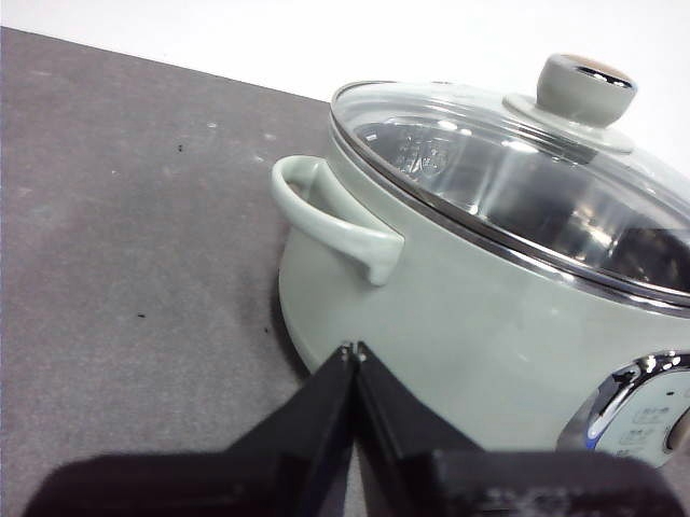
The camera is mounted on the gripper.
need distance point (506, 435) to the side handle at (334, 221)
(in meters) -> 0.117 metres
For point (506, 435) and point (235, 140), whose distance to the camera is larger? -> Point (235, 140)
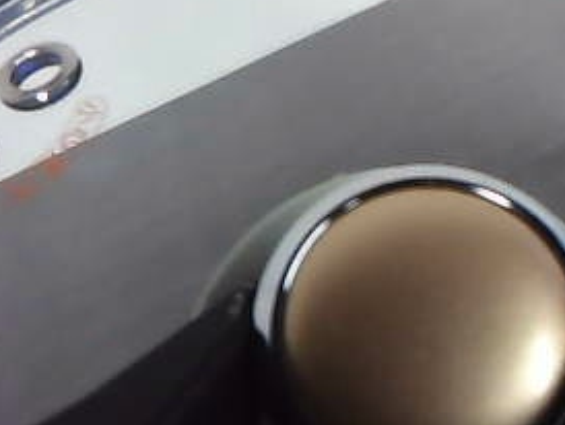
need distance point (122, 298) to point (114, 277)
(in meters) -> 0.021 metres
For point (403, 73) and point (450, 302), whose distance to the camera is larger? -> Point (403, 73)
